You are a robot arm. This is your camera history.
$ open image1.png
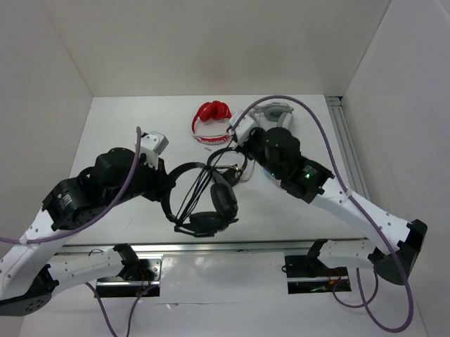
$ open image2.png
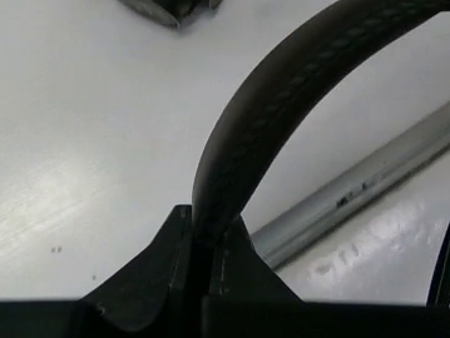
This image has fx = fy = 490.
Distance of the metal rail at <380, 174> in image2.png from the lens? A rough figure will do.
around 0.51 metres
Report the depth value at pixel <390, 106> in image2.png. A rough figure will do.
around 0.51 metres
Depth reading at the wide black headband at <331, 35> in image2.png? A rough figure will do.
around 0.10 metres
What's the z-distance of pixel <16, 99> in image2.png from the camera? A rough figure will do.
around 0.43 metres
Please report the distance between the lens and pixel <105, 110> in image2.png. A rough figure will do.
around 0.45 metres
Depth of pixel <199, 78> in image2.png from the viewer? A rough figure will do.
around 0.47 metres
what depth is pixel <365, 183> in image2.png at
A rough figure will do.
around 0.50 metres
